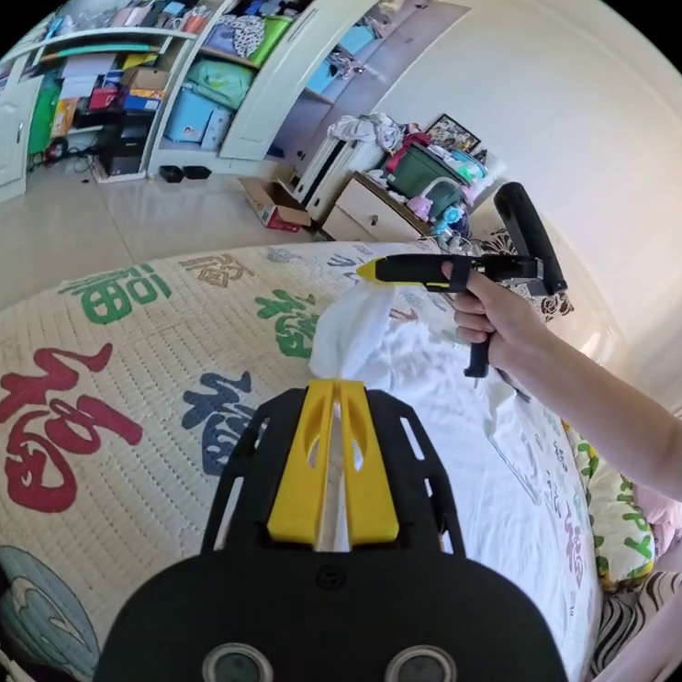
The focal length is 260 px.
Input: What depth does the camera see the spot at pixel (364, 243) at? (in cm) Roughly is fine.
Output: Close to 76 cm.
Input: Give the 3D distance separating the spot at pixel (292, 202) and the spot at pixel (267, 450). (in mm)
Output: Estimated: 1867 mm.
